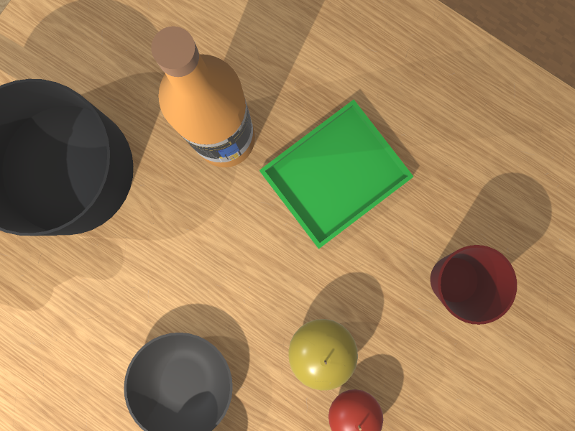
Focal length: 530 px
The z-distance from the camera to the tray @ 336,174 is 65.5cm.
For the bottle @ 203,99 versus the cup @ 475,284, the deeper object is the cup.
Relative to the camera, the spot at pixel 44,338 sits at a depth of 64.6cm.
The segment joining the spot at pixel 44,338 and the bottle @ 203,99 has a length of 40.1cm.
